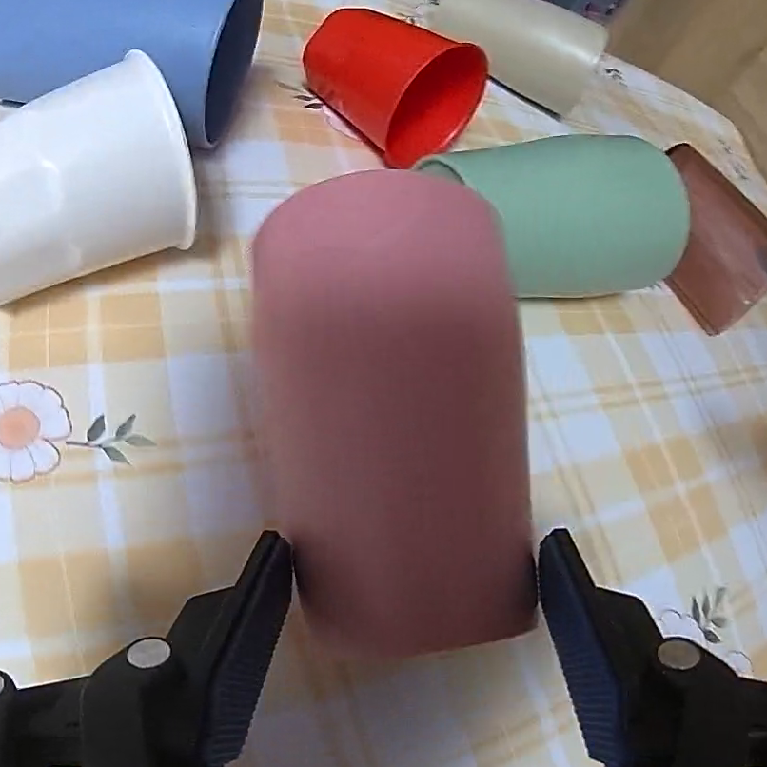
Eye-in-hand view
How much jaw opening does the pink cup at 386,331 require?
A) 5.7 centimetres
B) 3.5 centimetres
A)
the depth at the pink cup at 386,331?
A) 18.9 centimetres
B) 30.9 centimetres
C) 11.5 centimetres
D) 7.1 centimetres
C)
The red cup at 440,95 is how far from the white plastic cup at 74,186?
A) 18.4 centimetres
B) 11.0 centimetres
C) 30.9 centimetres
A)
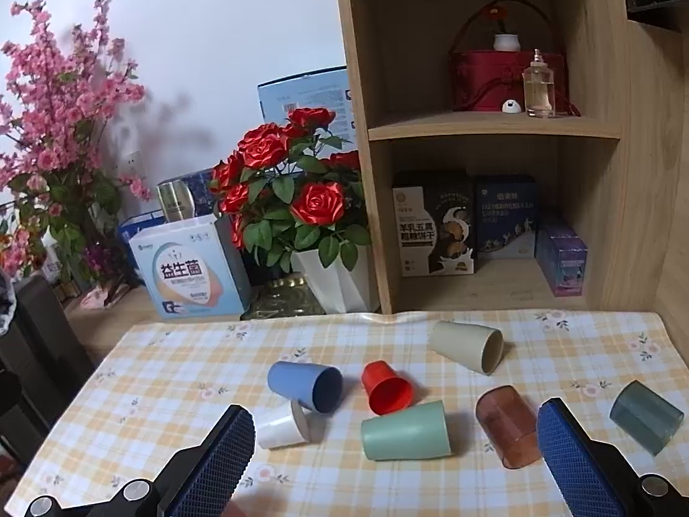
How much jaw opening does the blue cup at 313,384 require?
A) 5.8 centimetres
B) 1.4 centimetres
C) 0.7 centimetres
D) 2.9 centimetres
A)
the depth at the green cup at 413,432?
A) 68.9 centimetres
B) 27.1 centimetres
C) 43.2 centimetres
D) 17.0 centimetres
C)
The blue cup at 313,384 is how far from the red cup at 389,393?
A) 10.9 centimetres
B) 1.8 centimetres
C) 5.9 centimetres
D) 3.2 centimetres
A)
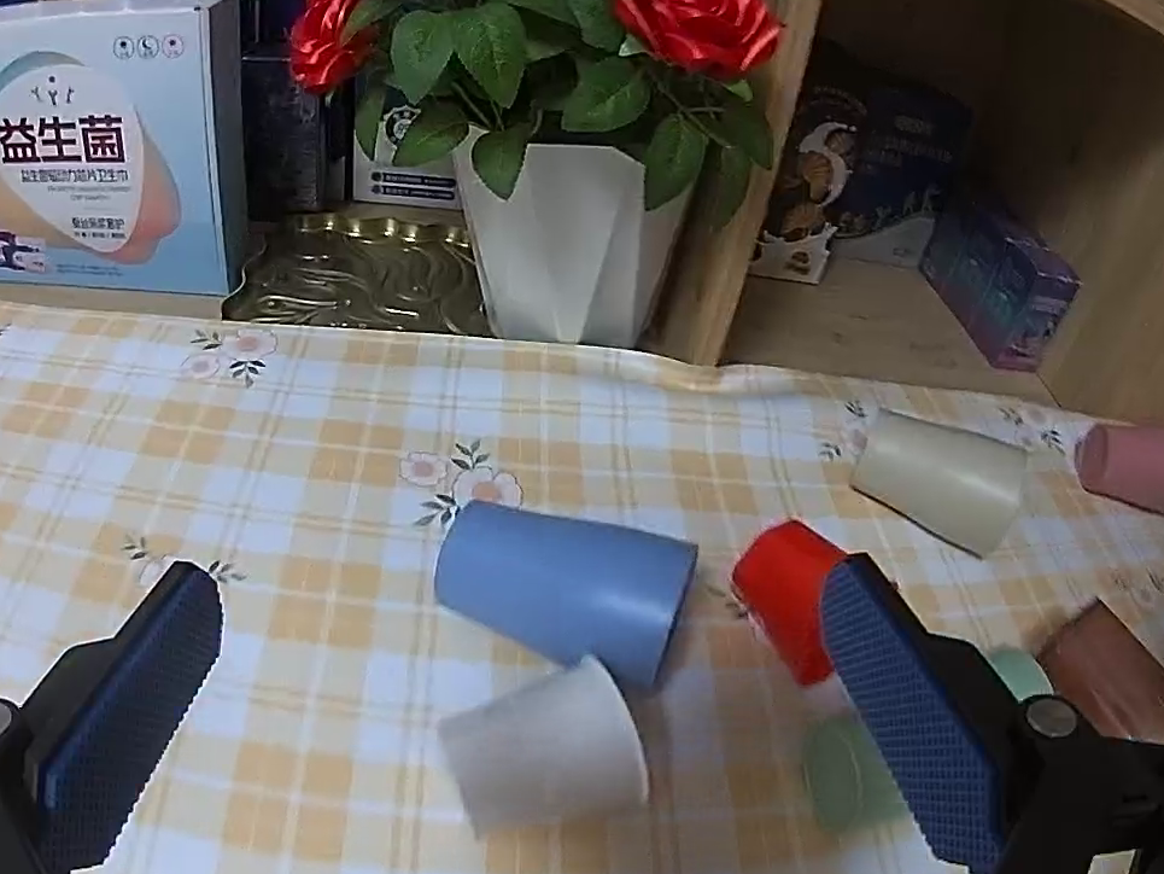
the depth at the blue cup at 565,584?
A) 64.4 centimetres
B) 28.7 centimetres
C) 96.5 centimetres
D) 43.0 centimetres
B)
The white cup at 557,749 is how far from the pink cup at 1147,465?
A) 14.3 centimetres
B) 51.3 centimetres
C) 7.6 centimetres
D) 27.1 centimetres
B)
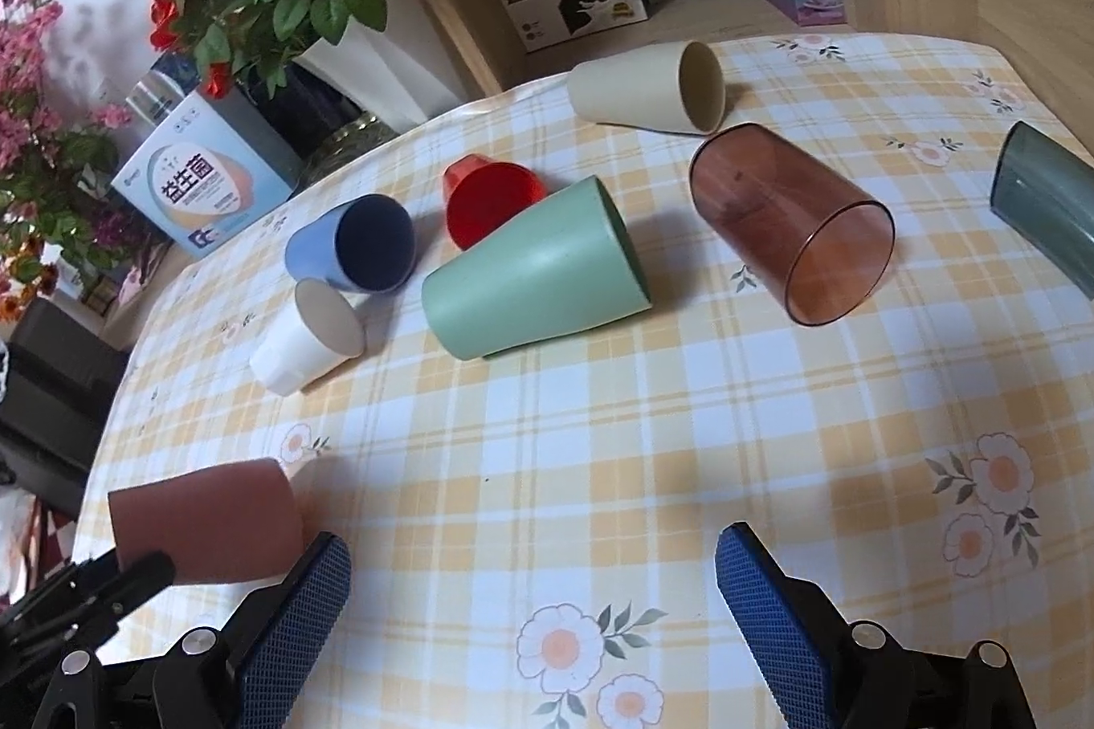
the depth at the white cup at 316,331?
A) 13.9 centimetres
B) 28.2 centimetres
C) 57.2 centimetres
B)
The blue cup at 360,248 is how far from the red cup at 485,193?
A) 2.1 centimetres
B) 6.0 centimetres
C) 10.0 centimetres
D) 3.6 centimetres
C)
